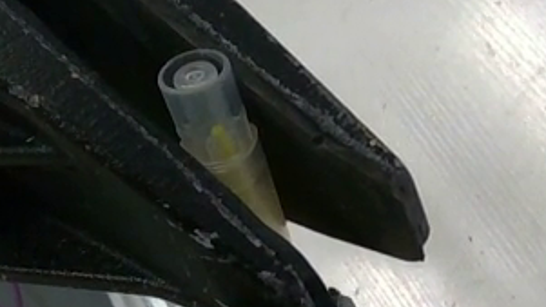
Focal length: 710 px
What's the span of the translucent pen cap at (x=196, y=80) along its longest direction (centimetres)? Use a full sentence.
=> The overall length of the translucent pen cap at (x=196, y=80) works out to 1.4 centimetres.
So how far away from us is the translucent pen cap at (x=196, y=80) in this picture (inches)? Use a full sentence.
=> The translucent pen cap at (x=196, y=80) appears at a camera distance of 3.3 inches.
